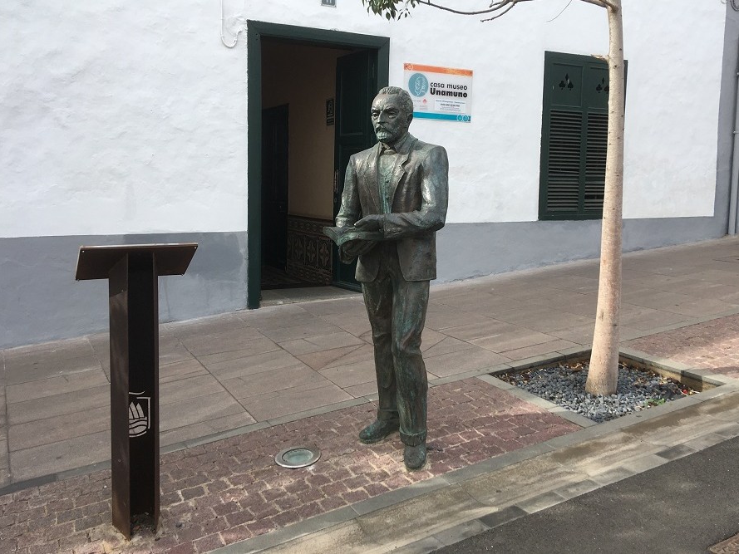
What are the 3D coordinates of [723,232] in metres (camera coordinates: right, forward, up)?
(6.43, 12.75, 0.82)

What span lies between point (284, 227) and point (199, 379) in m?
6.40

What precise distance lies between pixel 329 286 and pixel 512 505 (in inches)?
267

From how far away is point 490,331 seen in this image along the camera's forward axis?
730 centimetres

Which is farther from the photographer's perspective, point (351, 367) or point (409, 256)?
point (351, 367)

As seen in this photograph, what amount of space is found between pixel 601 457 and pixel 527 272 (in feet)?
20.8

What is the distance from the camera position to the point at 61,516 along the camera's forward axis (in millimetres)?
3802

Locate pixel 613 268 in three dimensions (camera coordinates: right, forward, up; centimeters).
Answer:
(187, 540, 6)

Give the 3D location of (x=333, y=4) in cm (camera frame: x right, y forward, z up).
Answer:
(-43, 865, 331)

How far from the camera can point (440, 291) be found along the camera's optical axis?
9.40 metres

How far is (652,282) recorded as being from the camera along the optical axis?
9443 millimetres

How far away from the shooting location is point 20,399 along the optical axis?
572 cm

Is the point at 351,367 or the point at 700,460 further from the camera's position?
the point at 351,367

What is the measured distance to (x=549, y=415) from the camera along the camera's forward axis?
5.01 metres

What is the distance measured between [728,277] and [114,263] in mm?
8632

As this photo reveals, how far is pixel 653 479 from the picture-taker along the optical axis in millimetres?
4024

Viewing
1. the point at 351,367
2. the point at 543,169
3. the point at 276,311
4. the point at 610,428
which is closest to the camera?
the point at 610,428

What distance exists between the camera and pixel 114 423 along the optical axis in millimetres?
3604

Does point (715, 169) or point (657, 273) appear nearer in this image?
point (657, 273)

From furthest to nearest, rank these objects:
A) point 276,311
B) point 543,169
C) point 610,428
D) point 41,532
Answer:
point 543,169 → point 276,311 → point 610,428 → point 41,532

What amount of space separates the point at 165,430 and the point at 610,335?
334 cm

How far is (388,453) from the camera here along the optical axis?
175 inches

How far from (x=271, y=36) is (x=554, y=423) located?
18.9ft
